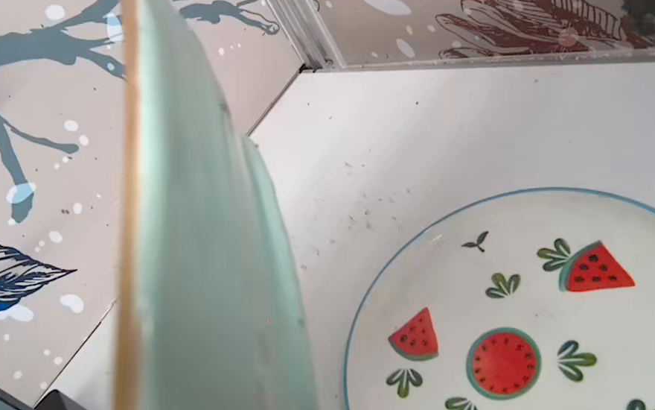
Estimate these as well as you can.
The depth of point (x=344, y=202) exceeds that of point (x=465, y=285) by fourteen centimetres.
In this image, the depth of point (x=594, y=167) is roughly thirty-eight centimetres.
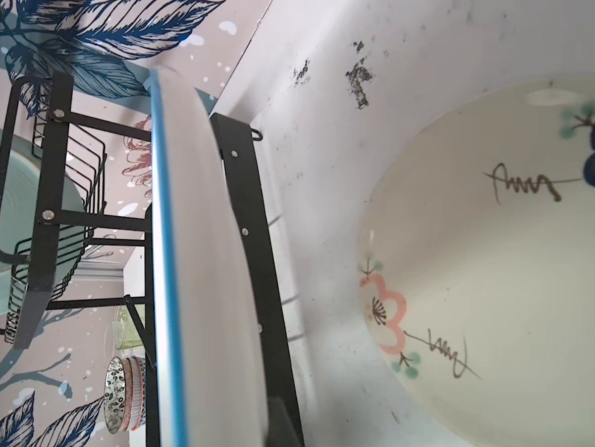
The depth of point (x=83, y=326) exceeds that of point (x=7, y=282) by fifty-six centimetres.
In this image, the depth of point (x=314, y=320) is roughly thirty-four centimetres.
